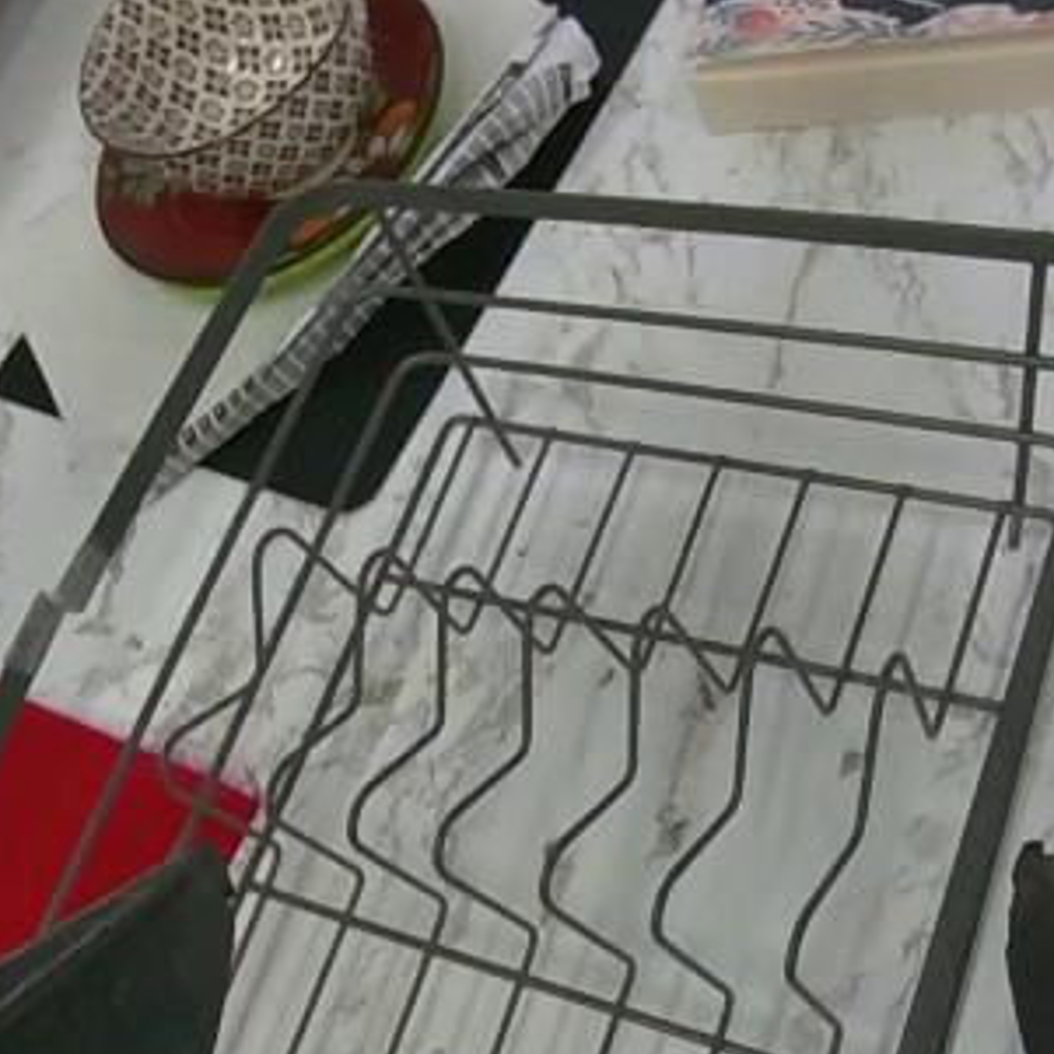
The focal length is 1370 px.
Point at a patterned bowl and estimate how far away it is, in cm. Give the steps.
Location: (225, 68)
Edge pixels: (85, 52), (369, 52)
Size in the image = 369 − 85 = 284 px
True size ≈ 10.9 cm
Depth = focal length × true size ÷ size in the image = 1370 × 10.9 ÷ 284 = 52.6 cm
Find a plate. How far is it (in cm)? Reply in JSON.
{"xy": [187, 239], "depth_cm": 54.5}
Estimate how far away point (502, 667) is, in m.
0.452
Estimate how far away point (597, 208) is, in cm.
36.2
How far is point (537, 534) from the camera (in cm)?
46.9
